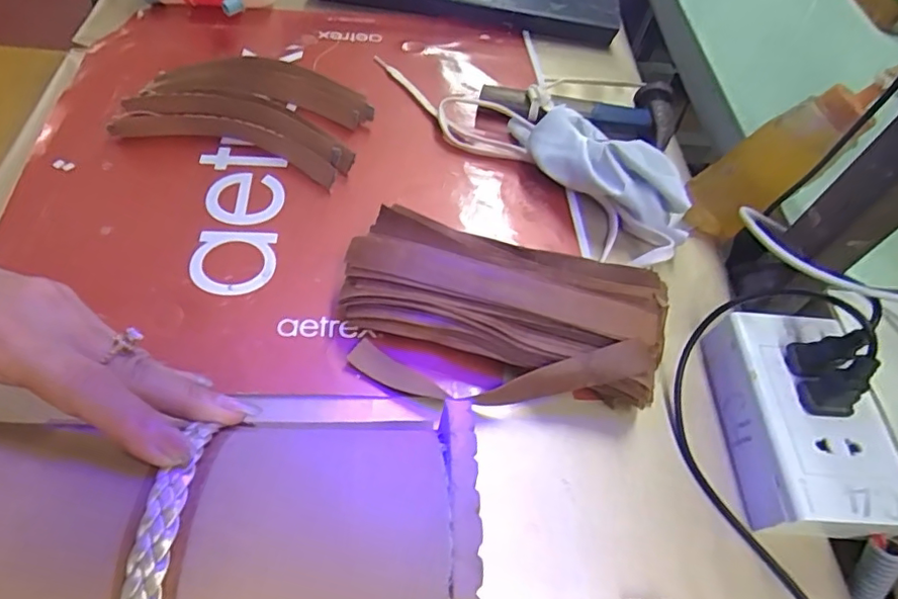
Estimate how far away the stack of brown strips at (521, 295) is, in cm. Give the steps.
Edge pixels: (342, 283), (659, 364)
True size ≈ 19.6 cm
Size in pixels = √((659 - 342)² + (364 - 283)²) = 327 px
Focal length ≈ 560 px
Distance from the camera = focal length × true size / size in pixels = 560 × 19.6 / 327 = 33.6 cm
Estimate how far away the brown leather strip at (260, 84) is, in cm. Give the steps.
Edge pixels: (157, 75), (374, 114)
True size ≈ 18.8 cm
Size in pixels = √((374 - 157)² + (114 - 75)²) = 220 px
Distance from the camera = focal length × true size / size in pixels = 560 × 18.8 / 220 = 47.9 cm
